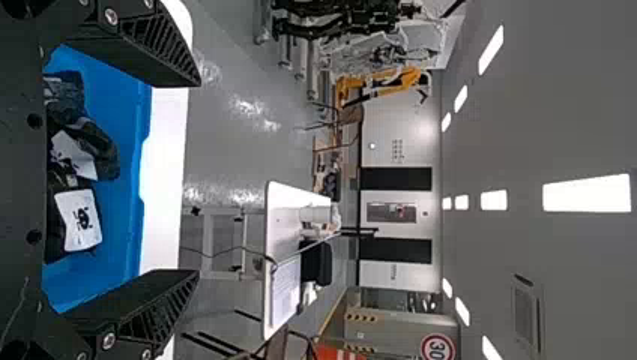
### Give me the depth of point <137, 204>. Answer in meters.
0.42 m

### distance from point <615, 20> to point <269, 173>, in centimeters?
301 cm

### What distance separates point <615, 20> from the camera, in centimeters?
238 cm

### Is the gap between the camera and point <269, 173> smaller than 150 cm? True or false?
false

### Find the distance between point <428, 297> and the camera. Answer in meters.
8.92 m

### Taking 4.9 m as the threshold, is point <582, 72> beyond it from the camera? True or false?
false

